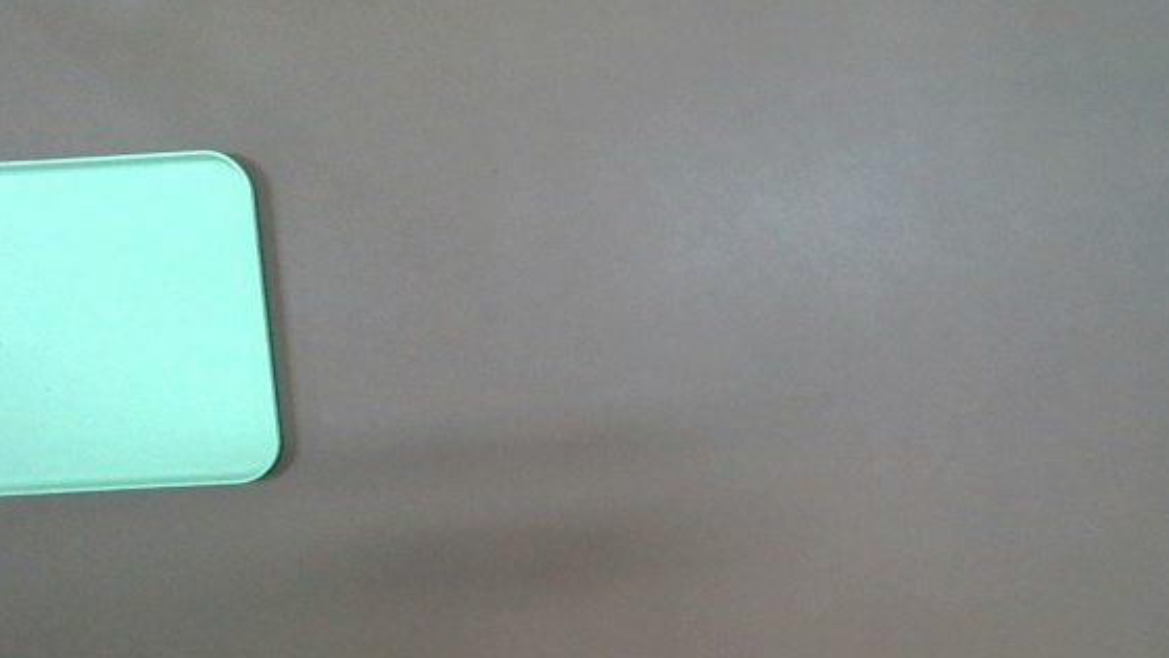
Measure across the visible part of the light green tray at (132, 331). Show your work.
True size ≈ 26.7 cm
Edges: (122, 158), (139, 487)
Size in pixels = √((139 - 122)² + (487 - 158)²) = 329 px
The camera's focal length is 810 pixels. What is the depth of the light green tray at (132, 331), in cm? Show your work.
Distance = focal length · true size / size in pixels = 810 · 26.7 / 329 = 65.7 cm
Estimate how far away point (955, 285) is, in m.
0.639
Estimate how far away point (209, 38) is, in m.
0.628
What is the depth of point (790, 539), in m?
0.667
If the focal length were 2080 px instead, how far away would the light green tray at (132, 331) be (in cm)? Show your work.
Distance = focal length · true size / size in pixels = 2080 · 26.7 / 329 = 168.8 cm
